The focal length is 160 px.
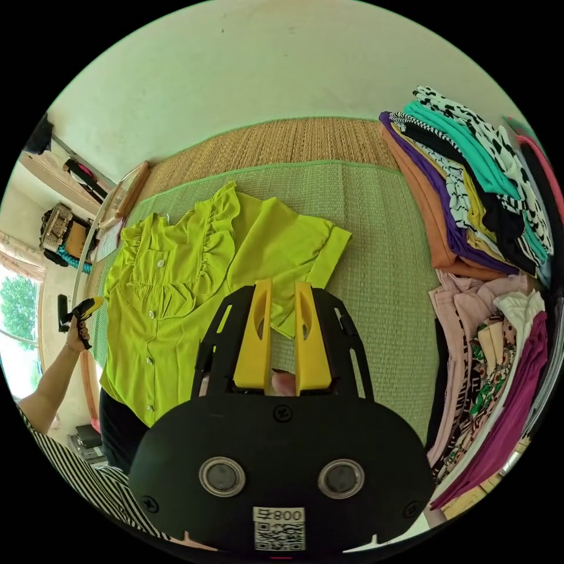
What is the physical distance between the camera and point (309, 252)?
0.316 meters

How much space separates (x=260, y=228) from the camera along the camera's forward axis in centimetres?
35.7

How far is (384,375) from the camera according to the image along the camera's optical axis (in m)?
0.244

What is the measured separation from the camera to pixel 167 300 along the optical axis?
1.295 ft

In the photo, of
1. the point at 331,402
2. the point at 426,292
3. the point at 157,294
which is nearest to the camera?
the point at 331,402

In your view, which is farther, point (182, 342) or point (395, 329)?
point (182, 342)

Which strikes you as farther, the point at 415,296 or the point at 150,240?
the point at 150,240

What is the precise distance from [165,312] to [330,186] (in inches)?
21.32

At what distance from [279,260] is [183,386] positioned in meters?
0.385

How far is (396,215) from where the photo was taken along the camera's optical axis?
30.1cm

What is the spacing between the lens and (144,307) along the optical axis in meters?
0.418

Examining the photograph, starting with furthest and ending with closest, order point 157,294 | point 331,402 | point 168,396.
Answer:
point 157,294 → point 168,396 → point 331,402

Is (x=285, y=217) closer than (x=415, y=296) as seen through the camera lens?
No

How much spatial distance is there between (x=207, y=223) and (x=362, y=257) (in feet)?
1.292

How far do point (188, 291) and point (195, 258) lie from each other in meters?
0.088

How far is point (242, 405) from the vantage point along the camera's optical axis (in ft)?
0.153

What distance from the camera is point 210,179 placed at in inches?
18.51

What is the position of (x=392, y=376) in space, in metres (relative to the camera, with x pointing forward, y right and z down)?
(0.239, 0.199, 0.166)

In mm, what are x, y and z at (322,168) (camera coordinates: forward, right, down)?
(367, 101, -313)

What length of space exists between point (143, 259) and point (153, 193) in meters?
0.411

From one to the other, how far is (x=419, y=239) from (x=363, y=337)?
0.244 m

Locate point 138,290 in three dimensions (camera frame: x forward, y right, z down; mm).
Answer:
(441, -507, 14)

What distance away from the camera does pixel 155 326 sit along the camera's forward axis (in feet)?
1.267
